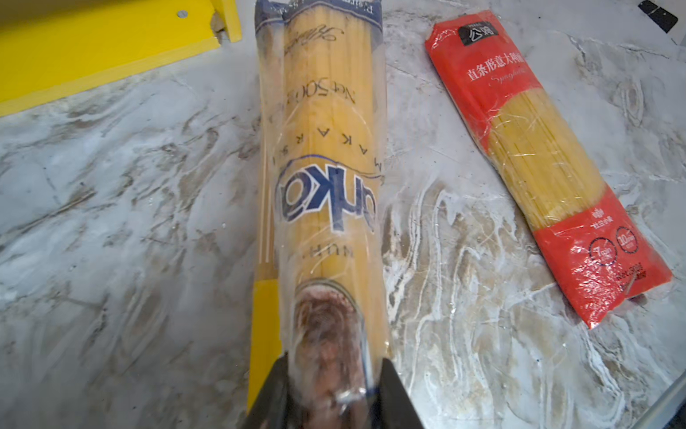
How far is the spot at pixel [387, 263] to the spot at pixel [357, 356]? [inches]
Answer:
6.5 inches
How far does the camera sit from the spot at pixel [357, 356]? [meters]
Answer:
0.077 meters
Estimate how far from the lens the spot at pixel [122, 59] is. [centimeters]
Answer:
25.4 centimeters
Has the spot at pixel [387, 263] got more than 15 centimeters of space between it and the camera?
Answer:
yes
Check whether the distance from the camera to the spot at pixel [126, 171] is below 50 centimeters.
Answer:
yes
